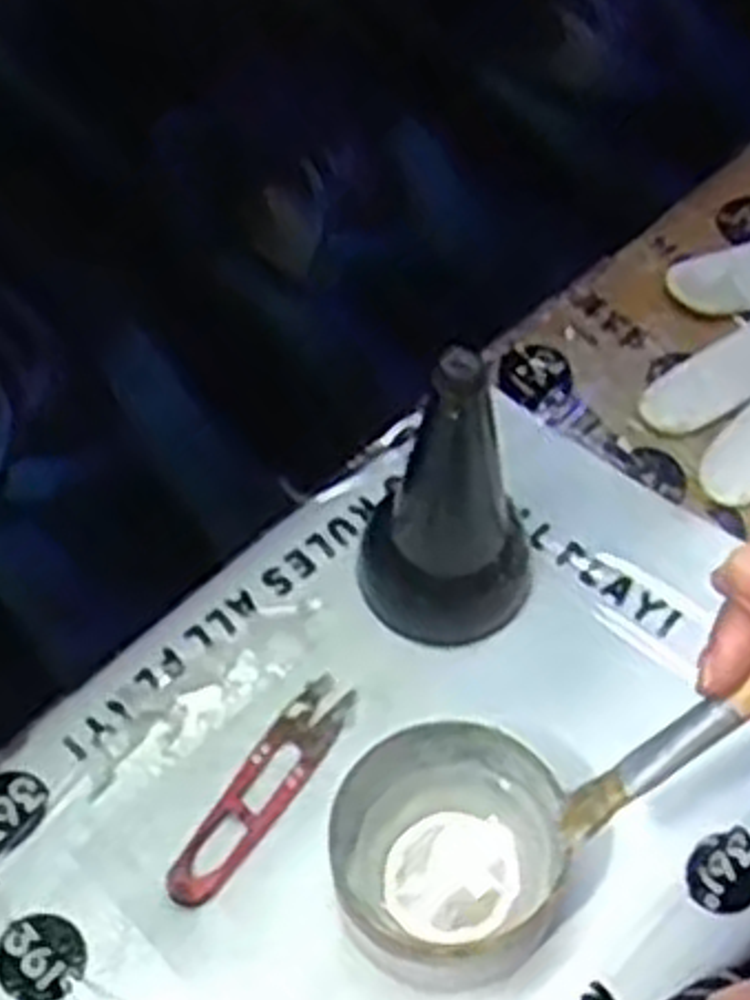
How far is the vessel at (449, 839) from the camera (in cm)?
49.4
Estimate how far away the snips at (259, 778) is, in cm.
53.0
